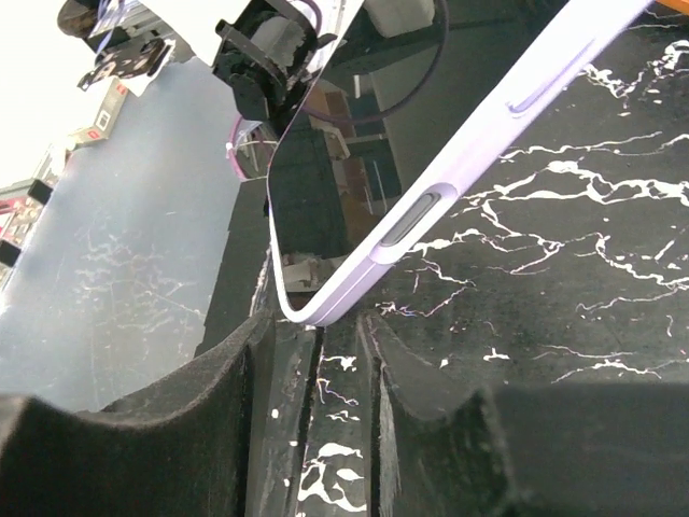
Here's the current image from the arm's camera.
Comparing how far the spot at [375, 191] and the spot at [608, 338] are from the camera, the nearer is the spot at [375, 191].
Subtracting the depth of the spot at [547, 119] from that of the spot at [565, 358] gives -3.8 inches.
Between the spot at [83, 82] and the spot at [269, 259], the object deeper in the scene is the spot at [83, 82].
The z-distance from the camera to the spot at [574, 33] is 3.0 inches.
